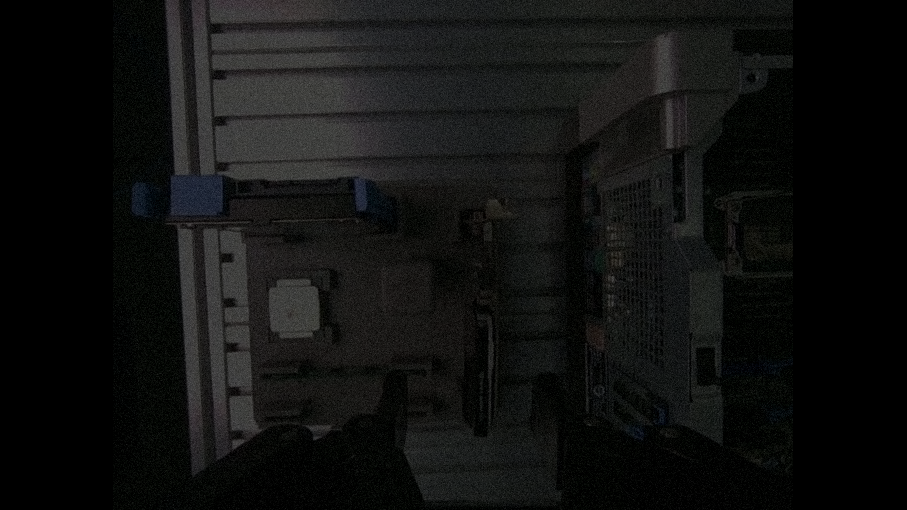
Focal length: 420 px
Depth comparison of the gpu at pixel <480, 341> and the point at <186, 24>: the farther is the point at <186, 24>.
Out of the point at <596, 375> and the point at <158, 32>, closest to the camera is the point at <596, 375>.
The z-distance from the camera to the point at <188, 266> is 14.4 inches.
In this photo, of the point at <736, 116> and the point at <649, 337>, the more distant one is the point at <736, 116>.
